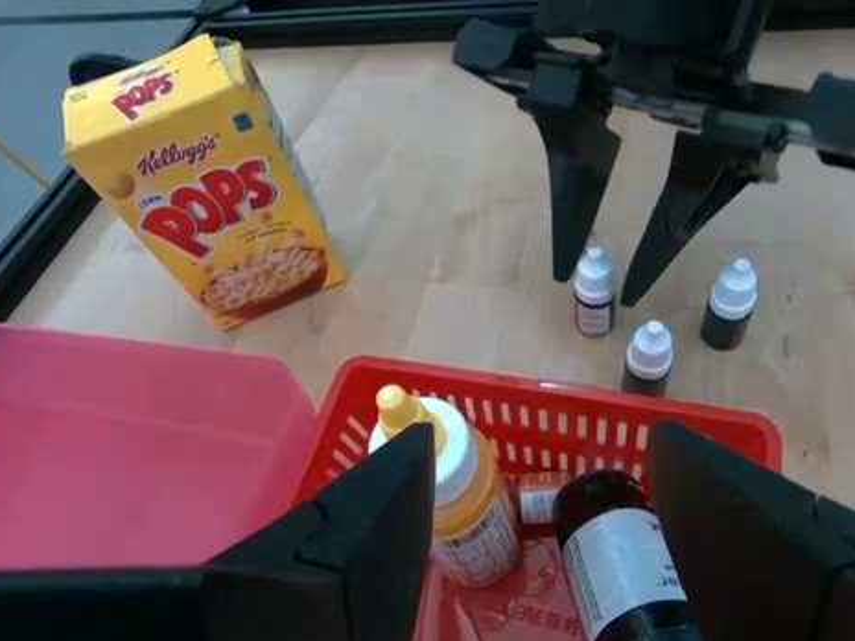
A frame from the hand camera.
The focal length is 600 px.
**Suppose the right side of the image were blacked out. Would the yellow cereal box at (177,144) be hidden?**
No.

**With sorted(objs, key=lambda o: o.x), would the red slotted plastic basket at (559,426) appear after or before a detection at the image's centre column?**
After.

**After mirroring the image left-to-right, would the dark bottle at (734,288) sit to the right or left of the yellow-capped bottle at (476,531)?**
Left.

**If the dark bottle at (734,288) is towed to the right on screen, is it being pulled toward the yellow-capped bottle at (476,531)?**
No.

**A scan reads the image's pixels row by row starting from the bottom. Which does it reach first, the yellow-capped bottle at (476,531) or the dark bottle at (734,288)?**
The yellow-capped bottle.

